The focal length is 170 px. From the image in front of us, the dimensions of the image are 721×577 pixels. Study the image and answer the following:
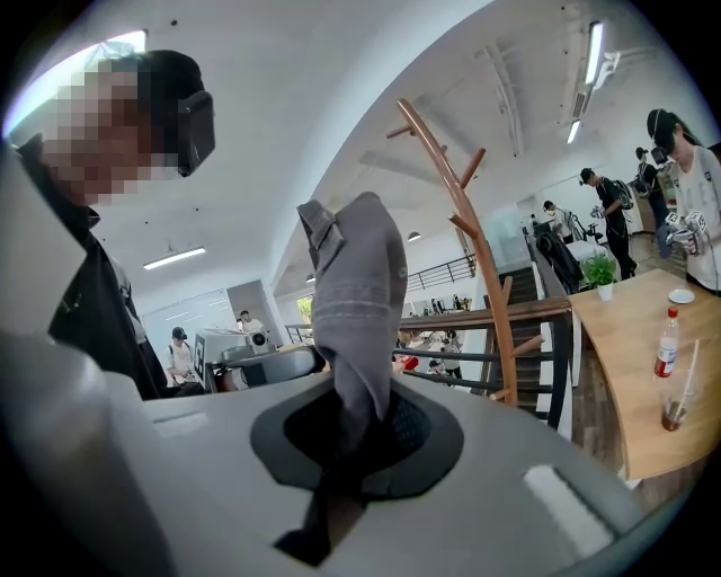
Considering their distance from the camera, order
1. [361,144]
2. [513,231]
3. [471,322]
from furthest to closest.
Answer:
1. [513,231]
2. [361,144]
3. [471,322]

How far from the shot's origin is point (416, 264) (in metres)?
7.376

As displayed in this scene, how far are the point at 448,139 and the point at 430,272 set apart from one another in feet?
16.779

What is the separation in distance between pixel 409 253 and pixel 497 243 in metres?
3.633

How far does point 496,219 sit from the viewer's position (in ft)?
16.711

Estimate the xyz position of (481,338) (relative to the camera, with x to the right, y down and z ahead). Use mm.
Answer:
(2464, 1061, 3033)

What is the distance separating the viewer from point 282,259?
256.9cm

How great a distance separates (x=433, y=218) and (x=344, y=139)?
6.010 meters

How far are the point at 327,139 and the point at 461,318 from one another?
57.13 inches

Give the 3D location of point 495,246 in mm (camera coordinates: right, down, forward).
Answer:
(4988, -1543, 5380)

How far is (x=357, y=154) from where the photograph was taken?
0.985 metres

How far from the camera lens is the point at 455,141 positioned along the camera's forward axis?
258.2 centimetres

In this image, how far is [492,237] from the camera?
17.576 ft

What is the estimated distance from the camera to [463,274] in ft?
19.501

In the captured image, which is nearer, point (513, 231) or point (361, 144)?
point (361, 144)

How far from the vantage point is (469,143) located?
2.680m

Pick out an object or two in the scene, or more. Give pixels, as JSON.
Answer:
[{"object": "grey cap", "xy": [354, 303]}, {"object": "wooden coat rack", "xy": [472, 224]}]

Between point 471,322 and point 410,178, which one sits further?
point 410,178
